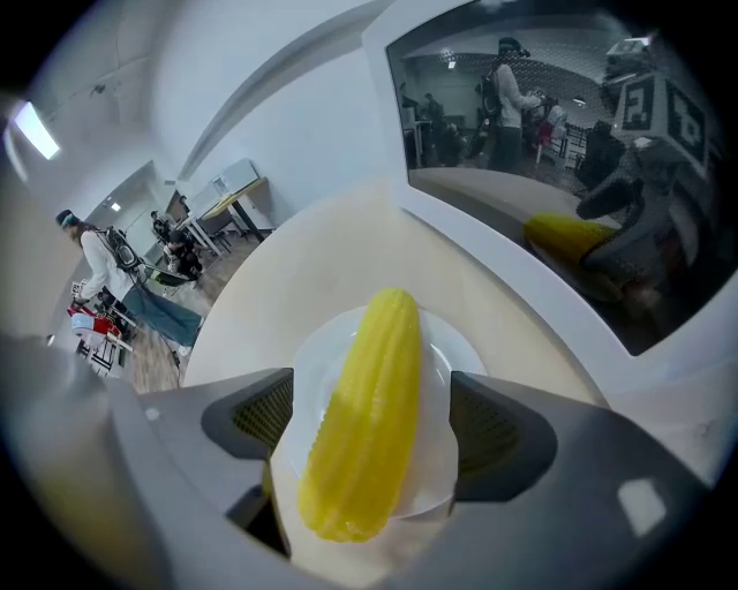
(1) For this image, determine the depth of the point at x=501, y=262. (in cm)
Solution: 13.0
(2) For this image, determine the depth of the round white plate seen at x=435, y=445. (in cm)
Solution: 8.6
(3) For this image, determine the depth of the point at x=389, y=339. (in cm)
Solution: 10.5
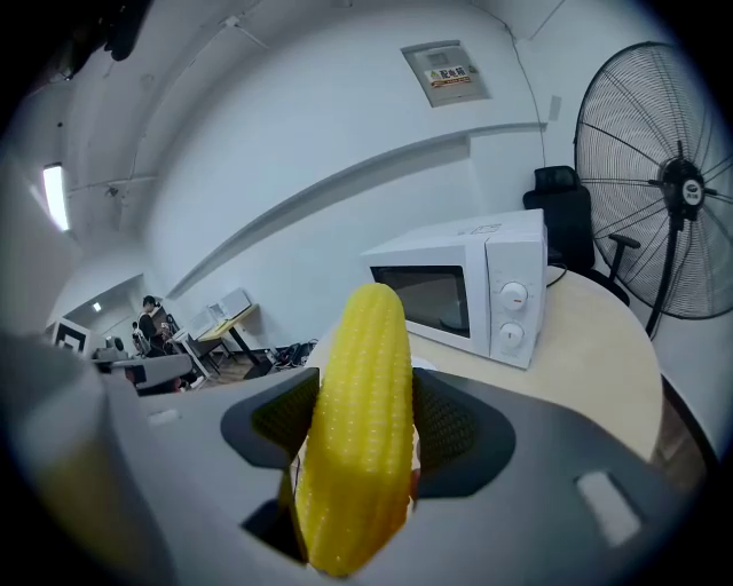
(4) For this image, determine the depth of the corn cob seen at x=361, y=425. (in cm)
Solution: 5.9
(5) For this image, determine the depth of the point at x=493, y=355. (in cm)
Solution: 28.7
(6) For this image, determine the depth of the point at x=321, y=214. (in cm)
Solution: 130.2
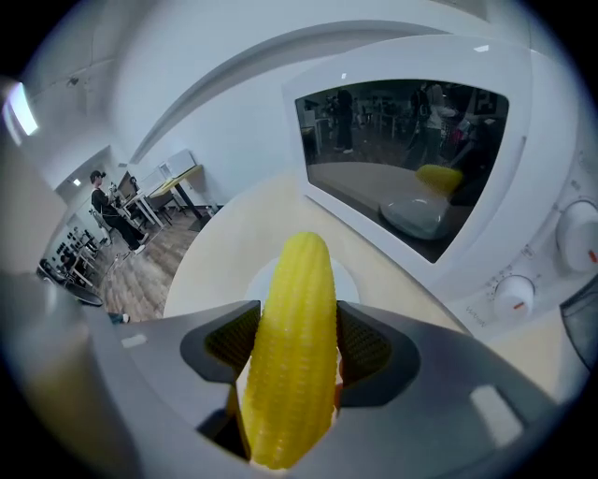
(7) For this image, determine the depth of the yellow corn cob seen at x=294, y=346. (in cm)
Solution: 5.9
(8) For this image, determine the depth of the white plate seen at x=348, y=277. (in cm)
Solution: 18.7
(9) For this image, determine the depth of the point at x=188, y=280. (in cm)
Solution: 24.1
